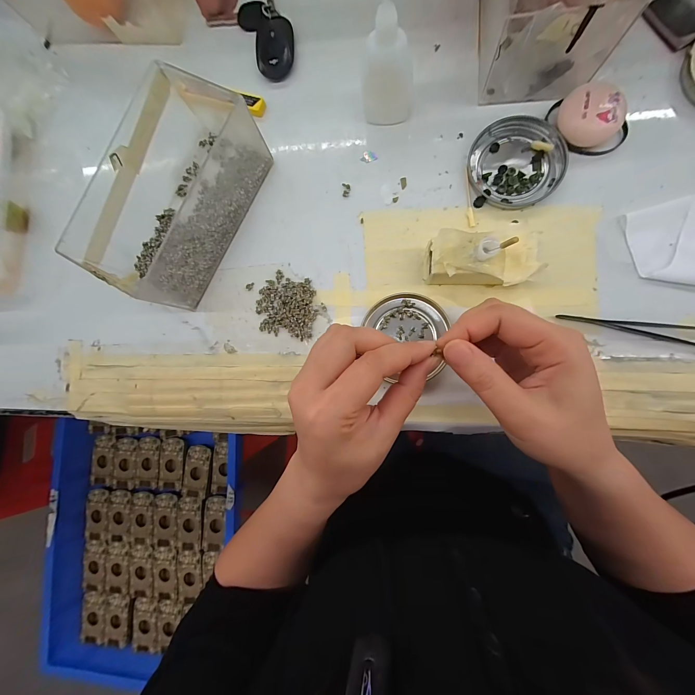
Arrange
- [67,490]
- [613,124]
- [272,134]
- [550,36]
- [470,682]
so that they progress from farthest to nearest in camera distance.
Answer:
[67,490] > [272,134] > [613,124] > [550,36] > [470,682]

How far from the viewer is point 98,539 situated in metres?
0.594

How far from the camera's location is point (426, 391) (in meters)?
0.282

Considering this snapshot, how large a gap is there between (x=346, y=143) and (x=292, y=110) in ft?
0.234

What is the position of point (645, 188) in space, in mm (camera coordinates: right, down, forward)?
(250, -133, 247)

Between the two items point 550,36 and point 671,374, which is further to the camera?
point 671,374

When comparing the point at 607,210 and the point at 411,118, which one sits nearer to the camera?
the point at 607,210

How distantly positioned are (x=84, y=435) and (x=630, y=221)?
892 millimetres

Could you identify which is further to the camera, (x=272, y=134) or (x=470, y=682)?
(x=272, y=134)

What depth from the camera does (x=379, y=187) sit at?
0.915 ft

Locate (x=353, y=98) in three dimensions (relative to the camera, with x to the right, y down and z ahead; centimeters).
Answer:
(0.6, -24.4, 28.9)

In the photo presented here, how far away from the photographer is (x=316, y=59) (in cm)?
29.6

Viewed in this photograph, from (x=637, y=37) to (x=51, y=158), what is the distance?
2.033 feet

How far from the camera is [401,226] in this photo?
10.82 inches

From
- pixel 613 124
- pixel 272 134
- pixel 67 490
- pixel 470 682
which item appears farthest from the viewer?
pixel 67 490

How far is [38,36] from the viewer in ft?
1.088

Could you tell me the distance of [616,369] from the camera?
0.242 metres

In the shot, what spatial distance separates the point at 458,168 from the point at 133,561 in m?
0.838

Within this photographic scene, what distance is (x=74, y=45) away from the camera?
1.183 feet

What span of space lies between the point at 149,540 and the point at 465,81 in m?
0.855

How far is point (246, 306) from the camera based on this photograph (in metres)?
0.291

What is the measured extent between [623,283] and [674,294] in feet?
0.118

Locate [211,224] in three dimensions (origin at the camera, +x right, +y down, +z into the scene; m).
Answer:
(-0.127, -0.114, 0.275)
